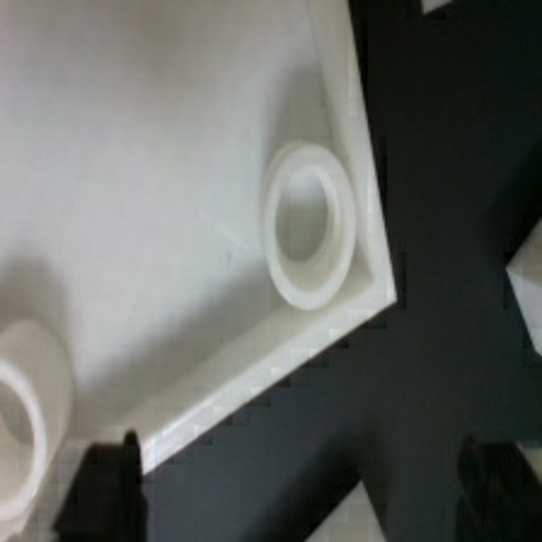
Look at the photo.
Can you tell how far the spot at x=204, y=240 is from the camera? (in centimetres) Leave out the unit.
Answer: 15.6
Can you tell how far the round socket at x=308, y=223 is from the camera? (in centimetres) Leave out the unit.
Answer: 15.8
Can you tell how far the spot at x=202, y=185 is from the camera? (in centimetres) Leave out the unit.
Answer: 15.3
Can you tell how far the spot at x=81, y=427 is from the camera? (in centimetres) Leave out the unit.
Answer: 15.7
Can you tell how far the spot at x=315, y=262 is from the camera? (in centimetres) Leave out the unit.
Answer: 15.3
